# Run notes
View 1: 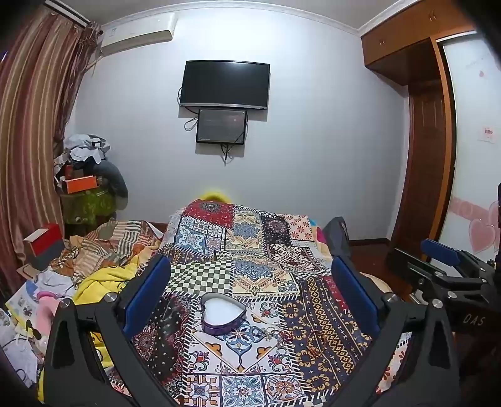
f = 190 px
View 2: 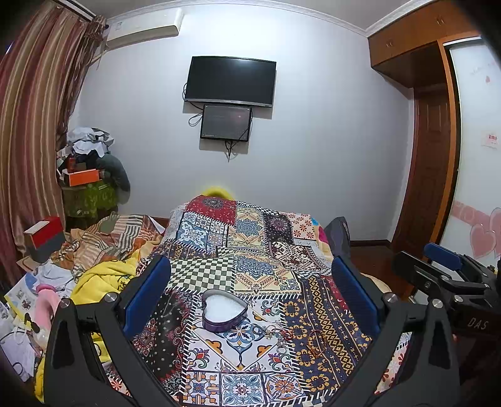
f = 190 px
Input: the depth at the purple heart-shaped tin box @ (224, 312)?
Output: 0.35m
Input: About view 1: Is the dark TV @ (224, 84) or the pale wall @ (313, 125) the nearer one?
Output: the dark TV
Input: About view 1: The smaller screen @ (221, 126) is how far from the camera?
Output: 1.46m
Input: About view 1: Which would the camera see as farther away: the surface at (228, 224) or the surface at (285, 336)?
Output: the surface at (228, 224)
